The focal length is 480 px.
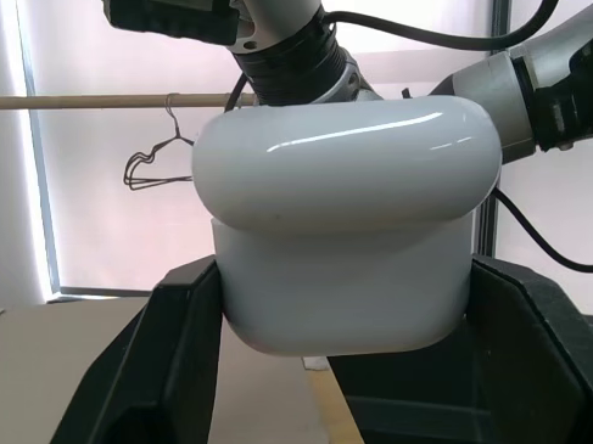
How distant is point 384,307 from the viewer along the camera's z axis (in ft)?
0.303

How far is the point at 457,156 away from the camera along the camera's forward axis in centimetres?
7.6

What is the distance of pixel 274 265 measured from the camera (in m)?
0.090

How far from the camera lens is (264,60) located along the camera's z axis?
27.4 centimetres

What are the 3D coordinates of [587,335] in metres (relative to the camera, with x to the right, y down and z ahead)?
(0.041, 0.016, 0.065)

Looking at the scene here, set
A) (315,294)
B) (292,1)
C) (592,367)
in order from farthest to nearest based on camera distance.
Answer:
(292,1) > (315,294) > (592,367)

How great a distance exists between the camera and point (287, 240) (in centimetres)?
8.8

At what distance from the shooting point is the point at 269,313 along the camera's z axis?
93 mm

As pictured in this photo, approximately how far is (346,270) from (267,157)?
2.7 cm

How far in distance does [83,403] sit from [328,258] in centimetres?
4.7

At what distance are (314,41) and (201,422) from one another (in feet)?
0.790

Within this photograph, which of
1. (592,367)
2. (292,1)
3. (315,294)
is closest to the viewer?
(592,367)

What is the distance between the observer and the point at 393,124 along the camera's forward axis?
0.079 m

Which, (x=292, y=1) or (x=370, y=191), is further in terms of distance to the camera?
(x=292, y=1)

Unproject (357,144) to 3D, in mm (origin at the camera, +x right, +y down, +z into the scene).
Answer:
(10, -12, 78)

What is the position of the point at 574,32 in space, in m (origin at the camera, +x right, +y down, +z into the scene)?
(0.150, -0.103, 0.260)

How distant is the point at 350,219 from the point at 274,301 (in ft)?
0.077

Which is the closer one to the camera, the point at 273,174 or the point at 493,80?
the point at 273,174

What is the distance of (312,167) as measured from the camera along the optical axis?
7.8 cm

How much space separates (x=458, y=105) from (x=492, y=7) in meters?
0.978

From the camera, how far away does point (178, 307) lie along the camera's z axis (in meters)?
0.077

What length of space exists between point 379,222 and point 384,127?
0.016 m

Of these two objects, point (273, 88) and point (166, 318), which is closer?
point (166, 318)
